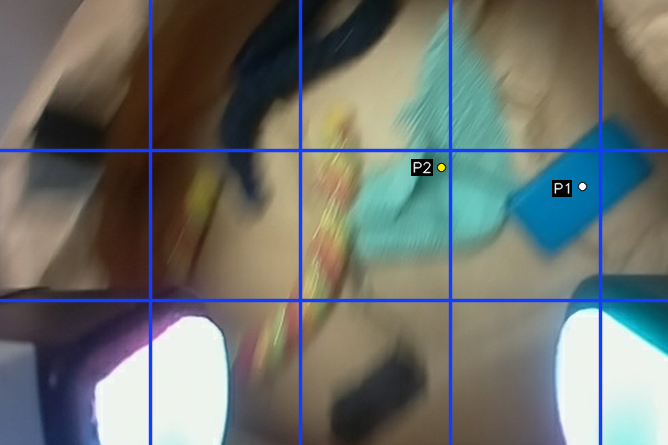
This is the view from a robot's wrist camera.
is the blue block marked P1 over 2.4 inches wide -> no
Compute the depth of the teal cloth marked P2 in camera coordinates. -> 7.8 inches
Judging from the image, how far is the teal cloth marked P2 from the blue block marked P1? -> 2.4 inches
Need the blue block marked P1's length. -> 2.4 inches
